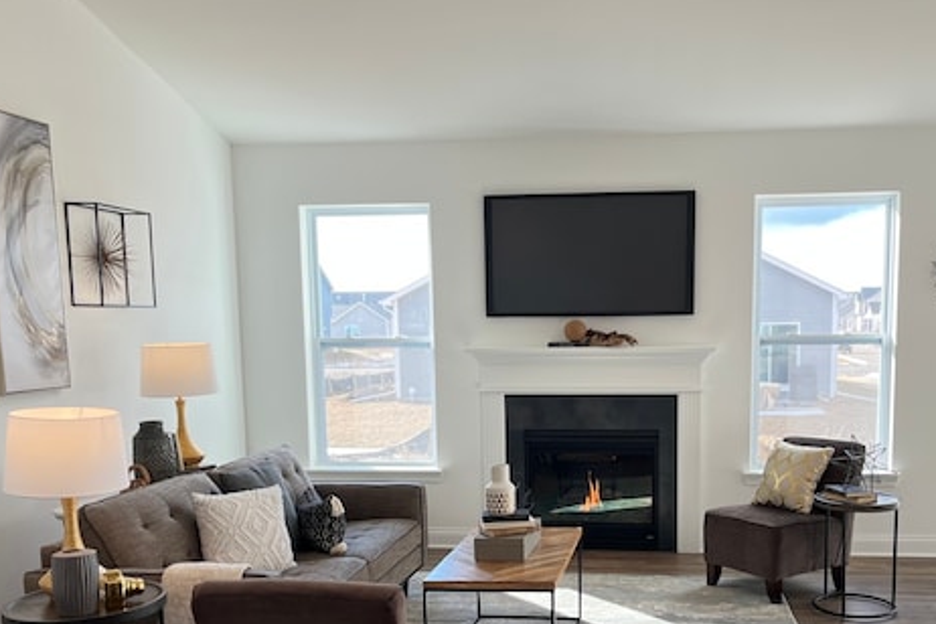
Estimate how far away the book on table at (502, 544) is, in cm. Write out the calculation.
Opposite edges: (473, 549), (537, 545)
Real size ~ 27.6 cm
Size in the image = sqrt((537 - 473)**2 + (549 - 545)**2) = 64 px
Focal length ~ 920 px
Distance = focal length * real size / size in the image = 920 * 27.6 / 64 = 396.8 cm
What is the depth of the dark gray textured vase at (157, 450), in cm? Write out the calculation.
Opposite edges: (155, 419), (155, 482)
Real size ~ 29.9 cm
Size in the image = 482 - 419 = 63 px
Distance = focal length * real size / size in the image = 920 * 29.9 / 63 = 436.6 cm
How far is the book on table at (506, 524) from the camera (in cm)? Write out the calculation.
Opposite edges: (479, 528), (540, 522)
Real size ~ 27.7 cm
Size in the image = sqrt((540 - 479)**2 + (528 - 522)**2) = 61 px
Distance = focal length * real size / size in the image = 920 * 27.7 / 61 = 417.8 cm
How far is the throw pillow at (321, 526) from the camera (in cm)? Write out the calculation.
Opposite edges: (316, 489), (316, 552)
Real size ~ 30.0 cm
Size in the image = 552 - 489 = 63 px
Distance = focal length * real size / size in the image = 920 * 30.0 / 63 = 438.1 cm
